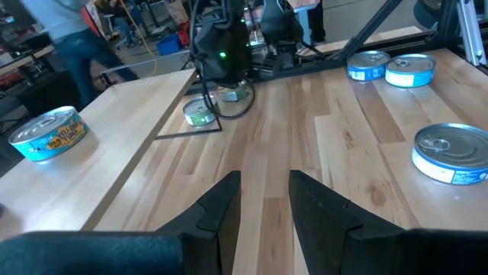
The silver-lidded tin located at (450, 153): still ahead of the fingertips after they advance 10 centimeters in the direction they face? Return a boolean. true
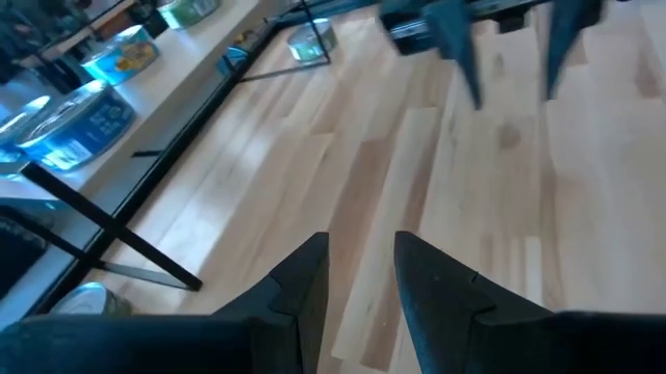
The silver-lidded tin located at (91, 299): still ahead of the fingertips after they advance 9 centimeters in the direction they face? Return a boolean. true
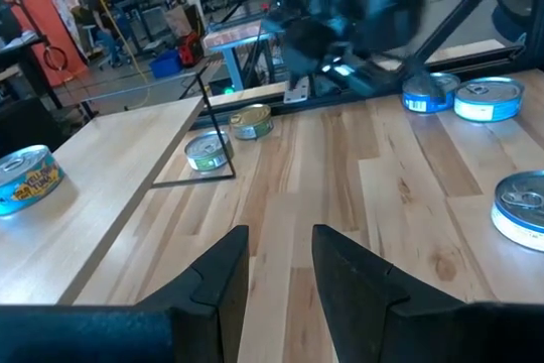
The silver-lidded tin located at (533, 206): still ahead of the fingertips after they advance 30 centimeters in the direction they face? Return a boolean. false
